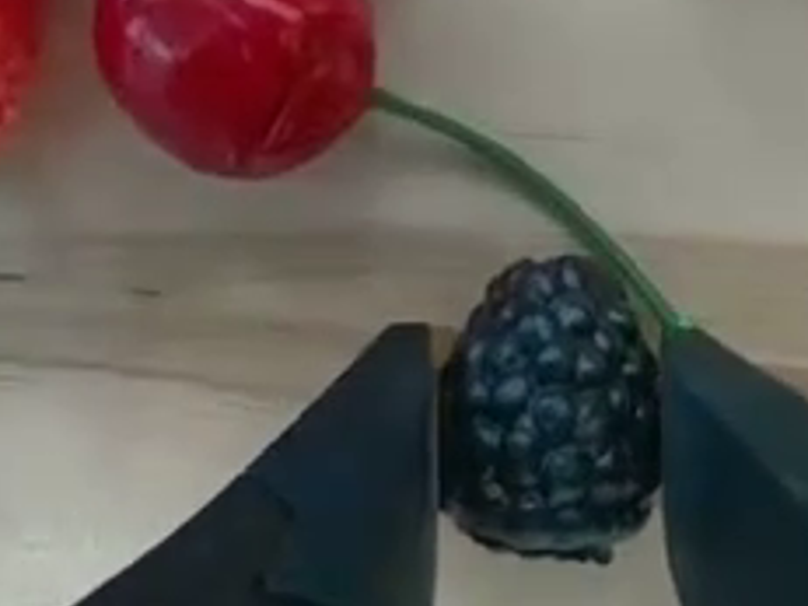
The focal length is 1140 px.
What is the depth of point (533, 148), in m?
0.113
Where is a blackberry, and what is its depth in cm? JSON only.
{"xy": [550, 418], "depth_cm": 9.8}
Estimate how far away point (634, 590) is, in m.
0.120
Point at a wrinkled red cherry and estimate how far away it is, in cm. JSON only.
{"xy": [232, 5], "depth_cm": 9.9}
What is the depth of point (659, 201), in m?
0.113
